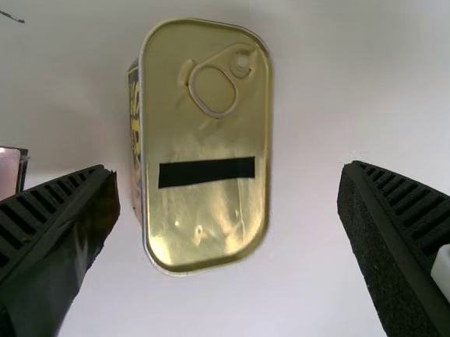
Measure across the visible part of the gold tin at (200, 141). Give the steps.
Physical size: about 9.4 cm
Edges: (200, 19), (200, 269)
Apparent size = 269 - 19 = 250 px
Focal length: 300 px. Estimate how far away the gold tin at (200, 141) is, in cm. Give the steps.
Distance from the camera = focal length * physical size / apparent size = 300 * 9.4 / 250 = 11.3 cm
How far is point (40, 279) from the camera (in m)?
0.068
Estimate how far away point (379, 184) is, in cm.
9.7
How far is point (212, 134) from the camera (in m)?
0.113
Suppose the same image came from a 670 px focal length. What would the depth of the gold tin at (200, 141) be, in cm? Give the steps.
Distance from the camera = focal length * physical size / apparent size = 670 * 9.4 / 250 = 25.2 cm
